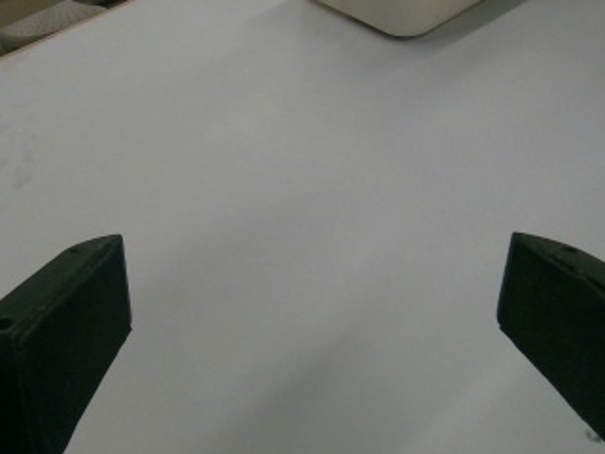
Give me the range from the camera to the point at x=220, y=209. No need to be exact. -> ~209 mm
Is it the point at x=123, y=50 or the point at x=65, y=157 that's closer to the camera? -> The point at x=65, y=157
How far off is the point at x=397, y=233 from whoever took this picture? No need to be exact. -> ~189 mm
